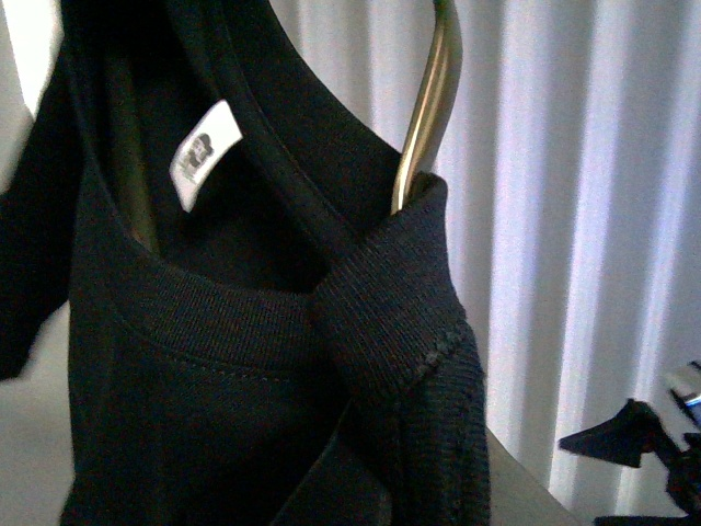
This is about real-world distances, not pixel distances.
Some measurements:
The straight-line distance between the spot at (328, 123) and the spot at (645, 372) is 106.9 cm.
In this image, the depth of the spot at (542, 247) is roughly 88.9 cm.
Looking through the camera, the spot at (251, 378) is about 8.5 cm away.
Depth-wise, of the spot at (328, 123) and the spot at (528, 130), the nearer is the spot at (328, 123).
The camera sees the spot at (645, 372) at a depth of 92.1 cm.
